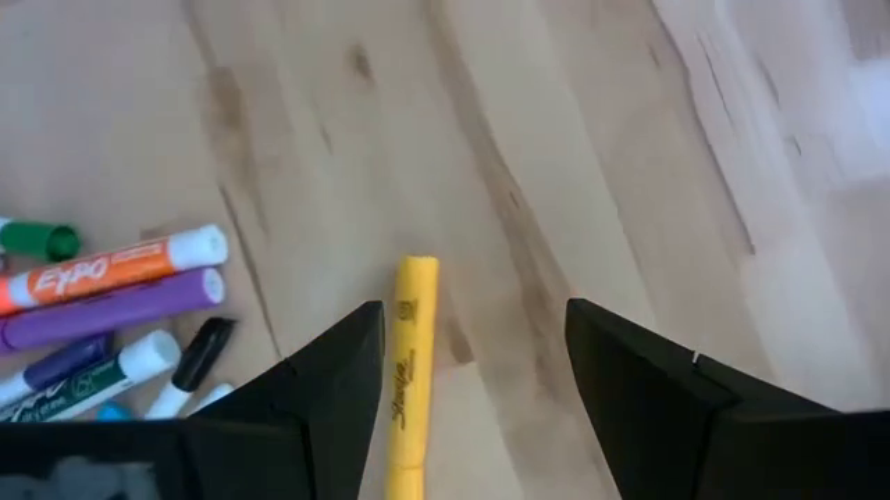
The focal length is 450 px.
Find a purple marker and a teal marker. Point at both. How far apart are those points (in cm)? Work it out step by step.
Purple marker: pixel (136, 304), depth ≈ 19.9 cm
Teal marker: pixel (47, 242), depth ≈ 20.1 cm
Offset across the image ≈ 5.0 cm
Depth offset = 20.1 - 19.9 = 0.2 cm
Total distance = sqrt(offset across the image^2 + depth offset^2) = sqrt(5.0^2 + 0.2^2) = 5.0 cm
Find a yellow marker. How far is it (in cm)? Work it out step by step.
Pixel: (419, 270)
Edges: (394, 377), (430, 379)
Apparent size = sqrt((430 - 394)^2 + (379 - 377)^2) = 36 px
Physical size ≈ 1.6 cm
Depth = focal length * physical size / apparent size = 450 * 1.6 / 36 = 20.0 cm
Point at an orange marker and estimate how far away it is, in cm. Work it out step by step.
Pixel: (192, 249)
Edges: (107, 253), (115, 288)
Apparent size = sqrt((115 - 107)^2 + (288 - 253)^2) = 36 px
Physical size ≈ 1.6 cm
Depth = focal length * physical size / apparent size = 450 * 1.6 / 36 = 20.0 cm
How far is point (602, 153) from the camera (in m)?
0.218
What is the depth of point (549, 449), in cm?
21.2
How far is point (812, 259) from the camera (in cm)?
21.5
